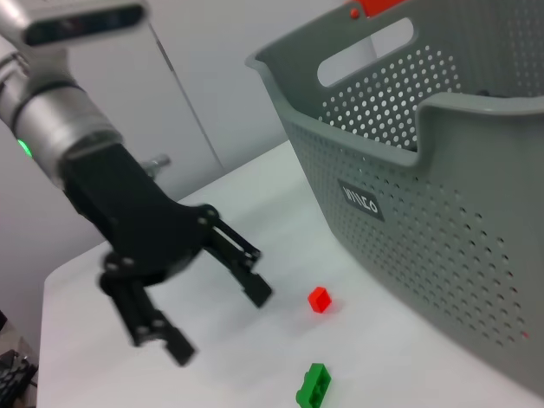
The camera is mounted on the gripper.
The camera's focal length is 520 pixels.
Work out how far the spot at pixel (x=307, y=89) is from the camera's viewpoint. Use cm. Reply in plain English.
Seen from the camera, the spot at pixel (x=307, y=89) lies at a depth of 48.1 cm.
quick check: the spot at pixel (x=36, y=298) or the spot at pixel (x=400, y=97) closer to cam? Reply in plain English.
Checking the spot at pixel (x=36, y=298) against the spot at pixel (x=400, y=97), the one with less depth is the spot at pixel (x=400, y=97).
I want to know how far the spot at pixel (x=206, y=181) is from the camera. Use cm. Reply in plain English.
Looking through the camera, the spot at pixel (x=206, y=181) is about 79.8 cm away.
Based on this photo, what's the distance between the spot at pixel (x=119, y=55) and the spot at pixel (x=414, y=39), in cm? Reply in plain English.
From the spot at pixel (x=119, y=55) to the spot at pixel (x=414, y=39) it is 39.2 cm.
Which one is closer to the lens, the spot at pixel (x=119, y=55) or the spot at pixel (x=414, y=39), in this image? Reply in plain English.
Between the spot at pixel (x=119, y=55) and the spot at pixel (x=414, y=39), the one that comes first in depth is the spot at pixel (x=414, y=39).
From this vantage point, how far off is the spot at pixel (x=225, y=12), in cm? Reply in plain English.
The spot at pixel (x=225, y=12) is at a depth of 73.0 cm.
